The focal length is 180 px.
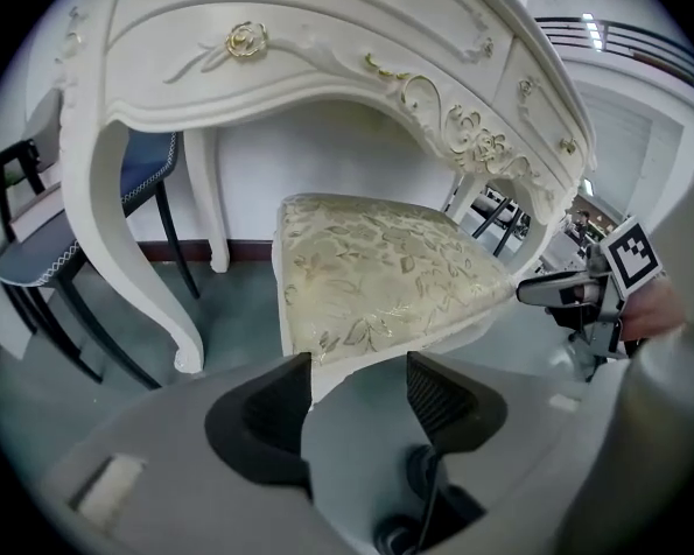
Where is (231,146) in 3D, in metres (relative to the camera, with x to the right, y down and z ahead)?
(-0.334, -0.370, 0.381)

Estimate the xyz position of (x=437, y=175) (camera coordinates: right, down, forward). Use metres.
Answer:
(0.355, -0.404, 0.581)

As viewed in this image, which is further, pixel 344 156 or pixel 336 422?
pixel 344 156

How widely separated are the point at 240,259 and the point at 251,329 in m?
0.31

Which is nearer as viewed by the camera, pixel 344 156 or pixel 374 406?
pixel 374 406

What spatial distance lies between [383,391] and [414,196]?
709 millimetres

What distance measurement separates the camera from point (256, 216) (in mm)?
564

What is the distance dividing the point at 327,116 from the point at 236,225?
468 mm

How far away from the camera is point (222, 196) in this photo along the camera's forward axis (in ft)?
1.57

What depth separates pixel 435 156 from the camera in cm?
16.4

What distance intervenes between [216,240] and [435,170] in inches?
32.38

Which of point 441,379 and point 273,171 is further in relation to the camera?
point 273,171

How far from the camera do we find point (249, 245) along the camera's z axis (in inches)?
24.65

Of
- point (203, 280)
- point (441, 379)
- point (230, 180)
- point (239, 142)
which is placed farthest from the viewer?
point (203, 280)

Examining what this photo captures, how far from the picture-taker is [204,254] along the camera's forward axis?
593 mm

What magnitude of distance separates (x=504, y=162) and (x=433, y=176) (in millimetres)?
497

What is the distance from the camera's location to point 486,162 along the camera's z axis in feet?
0.53

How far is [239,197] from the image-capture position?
0.50m

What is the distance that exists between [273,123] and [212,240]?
401 millimetres

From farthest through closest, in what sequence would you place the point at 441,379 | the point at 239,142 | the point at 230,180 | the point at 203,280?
the point at 203,280
the point at 230,180
the point at 239,142
the point at 441,379

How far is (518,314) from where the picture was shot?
85.7cm

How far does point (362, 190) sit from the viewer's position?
1.917 ft

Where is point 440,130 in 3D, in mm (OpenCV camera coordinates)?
(92, -148, 130)
